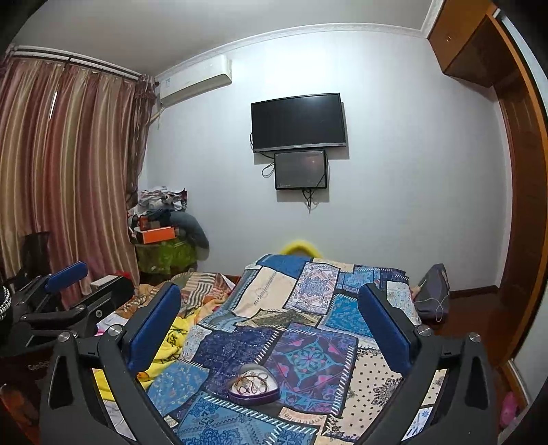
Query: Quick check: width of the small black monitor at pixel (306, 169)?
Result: Close to 394 millimeters.
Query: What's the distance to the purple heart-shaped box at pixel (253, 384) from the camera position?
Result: The depth is 327 millimeters.
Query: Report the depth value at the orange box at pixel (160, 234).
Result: 1576 millimeters or so.
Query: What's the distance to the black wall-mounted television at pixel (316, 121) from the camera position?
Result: 1417 millimeters from the camera.
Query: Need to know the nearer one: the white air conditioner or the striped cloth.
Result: Looks like the striped cloth.
